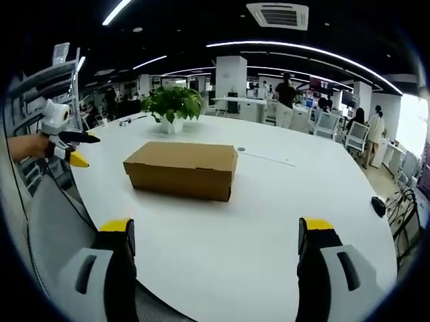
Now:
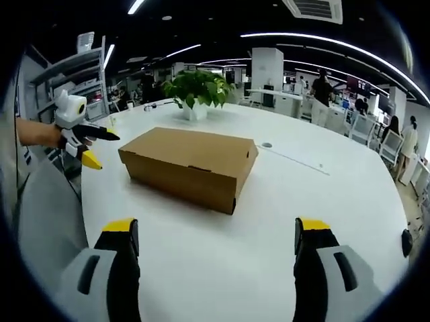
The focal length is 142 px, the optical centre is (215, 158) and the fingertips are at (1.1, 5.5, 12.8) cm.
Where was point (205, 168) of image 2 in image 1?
[208, 168]
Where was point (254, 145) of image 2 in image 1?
[235, 150]
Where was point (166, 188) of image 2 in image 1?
[171, 190]
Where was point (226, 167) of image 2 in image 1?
[220, 166]
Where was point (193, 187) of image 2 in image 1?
[197, 185]
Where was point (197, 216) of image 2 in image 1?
[202, 207]
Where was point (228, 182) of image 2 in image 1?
[225, 175]
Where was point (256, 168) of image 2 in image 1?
[238, 167]
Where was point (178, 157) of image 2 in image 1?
[178, 163]
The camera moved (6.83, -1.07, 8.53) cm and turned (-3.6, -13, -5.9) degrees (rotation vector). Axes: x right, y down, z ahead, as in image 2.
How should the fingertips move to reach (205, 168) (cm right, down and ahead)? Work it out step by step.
Match in image 1: (208, 168)
Lens distortion: small
Without the rotation = (208, 168) rotated by (3.6, 13, 5.9) degrees = (240, 160)
Parallax in x = 240 - 205 = 35 px
Pixels from centre = 240 - 215 = 25 px
Depth = (focal length * move right - pixels from centre * move ahead) / parallax = (142 * 6.83 - 25 * 8.53) / 35 = (969.86 - 213.25) / 35 = 756.61 / 35 = 21.6 cm
Right of the camera = (x - centre x) * depth / focal length = (205 - 215) * 21.6 / 142 = -1.5 cm
Down from the camera = (y - centre y) * depth / focal length = (168 - 158) * 21.6 / 142 = 1.5 cm
Offset = (right, down, depth) - fingertips = (-1.5, 1.5, 21.6) - (1.1, 5.5, 12.8) = (-2.6, -4.0, 8.8) cm
Is that point where the fingertips would close? no
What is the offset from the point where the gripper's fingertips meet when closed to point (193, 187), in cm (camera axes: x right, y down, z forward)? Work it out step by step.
Match in image 1: (197, 185)
Lens distortion: small
Without the rotation = (197, 185) rotated by (3.6, 13, 5.9) degrees = (227, 175)
Parallax in x = 227 - 193 = 34 px
Pixels from centre = 227 - 215 = 12 px
Depth = (focal length * move right - pixels from centre * move ahead) / parallax = (142 * 6.83 - 12 * 8.53) / 34 = (969.86 - 102.36) / 34 = 867.5 / 34 = 25.5 cm
Right of the camera = (x - centre x) * depth / focal length = (193 - 215) * 25.5 / 142 = -4.0 cm
Down from the camera = (y - centre y) * depth / focal length = (187 - 158) * 25.5 / 142 = 5.2 cm
Offset = (right, down, depth) - fingertips = (-4.0, 5.2, 25.5) - (1.1, 5.5, 12.8) = (-5.1, -0.3, 12.7) cm
Is that point where the fingertips would close? no
